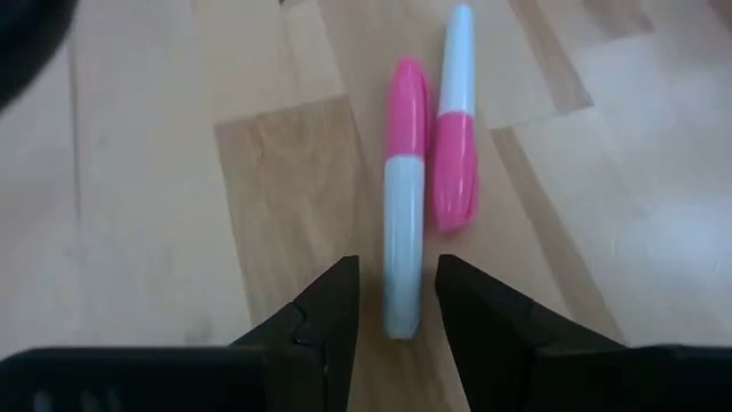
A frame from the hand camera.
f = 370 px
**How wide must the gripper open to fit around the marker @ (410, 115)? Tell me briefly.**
11 millimeters, roughly.

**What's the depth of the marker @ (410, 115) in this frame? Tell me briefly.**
Depth: 113 millimeters.

